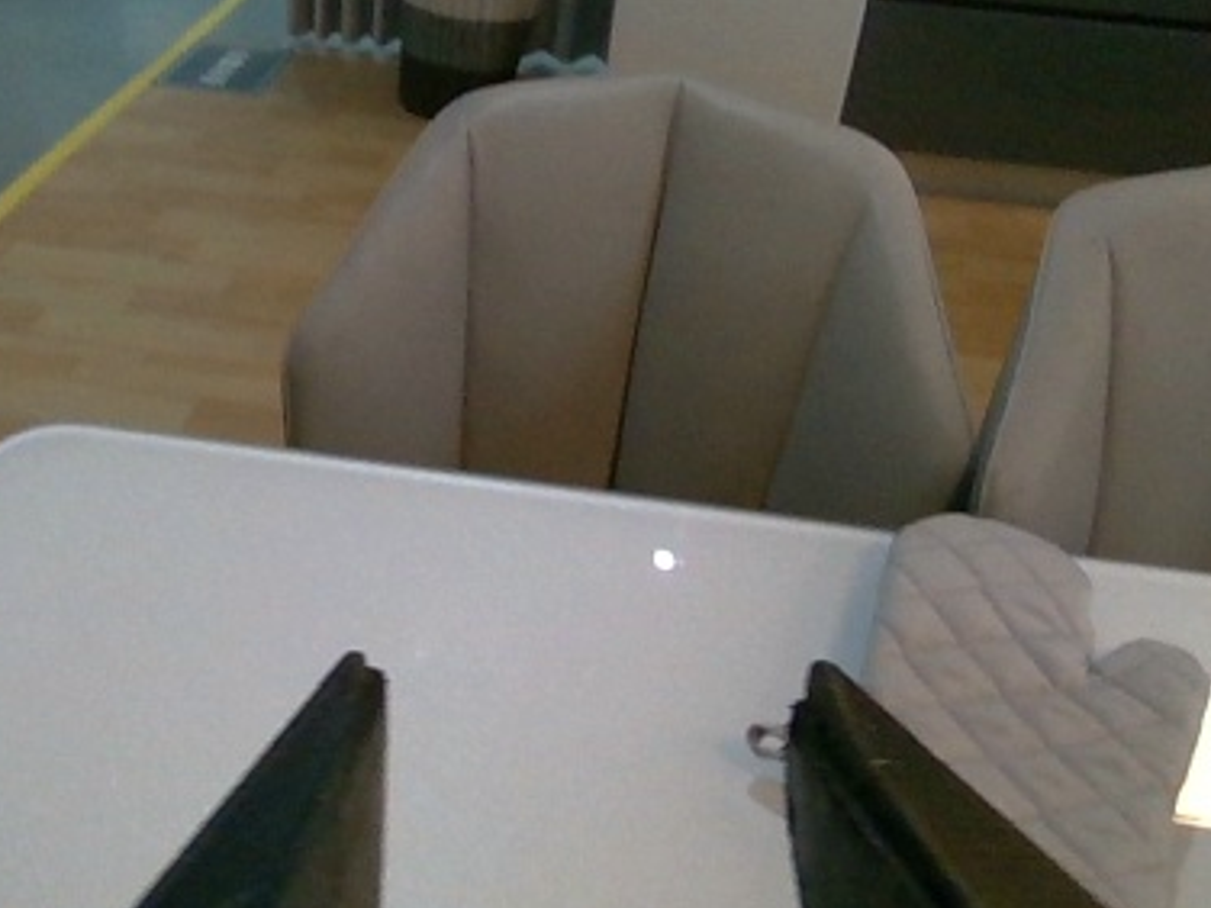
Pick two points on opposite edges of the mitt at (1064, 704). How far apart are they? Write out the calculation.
Actual size ≈ 18.6 cm
Endpoints: (891, 552), (1173, 801)
Size in the image = √((1173 - 891)² + (801 - 552)²) = 376 px
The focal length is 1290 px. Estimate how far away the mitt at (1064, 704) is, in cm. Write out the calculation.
Depth = focal length · actual size / size in the image = 1290 · 18.6 / 376 = 63.8 cm
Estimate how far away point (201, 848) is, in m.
0.076
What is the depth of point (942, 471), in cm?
80.4
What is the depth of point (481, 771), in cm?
57.8
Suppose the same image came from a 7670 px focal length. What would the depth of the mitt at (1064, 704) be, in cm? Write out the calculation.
Depth = focal length · actual size / size in the image = 7670 · 18.6 / 376 = 379.4 cm
